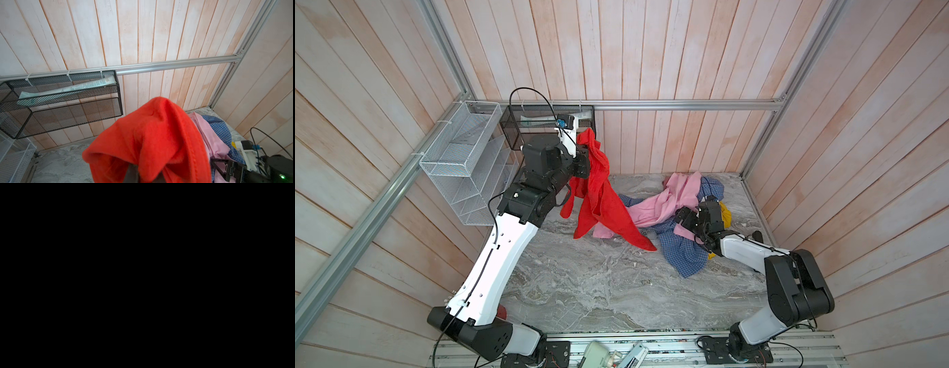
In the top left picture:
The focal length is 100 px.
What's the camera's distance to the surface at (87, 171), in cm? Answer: Approx. 47.0cm
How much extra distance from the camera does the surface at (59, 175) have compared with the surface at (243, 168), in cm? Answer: Approx. 12.7cm
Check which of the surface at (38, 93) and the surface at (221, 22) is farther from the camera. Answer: The surface at (221, 22)
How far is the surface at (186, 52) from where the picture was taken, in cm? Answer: Approx. 50.3cm
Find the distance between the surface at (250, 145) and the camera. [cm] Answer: Approx. 36.0cm
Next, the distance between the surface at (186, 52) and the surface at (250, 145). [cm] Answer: Approx. 42.0cm
